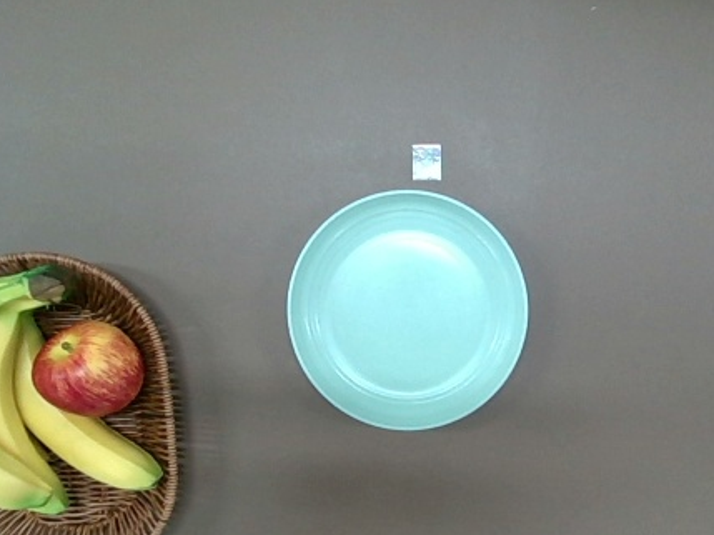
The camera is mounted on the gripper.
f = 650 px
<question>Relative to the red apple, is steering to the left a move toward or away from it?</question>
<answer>toward</answer>
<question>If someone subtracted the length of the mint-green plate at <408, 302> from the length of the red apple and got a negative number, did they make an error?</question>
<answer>no</answer>
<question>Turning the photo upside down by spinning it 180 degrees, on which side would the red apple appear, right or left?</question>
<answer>right</answer>
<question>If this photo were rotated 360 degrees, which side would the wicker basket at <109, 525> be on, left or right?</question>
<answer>left</answer>
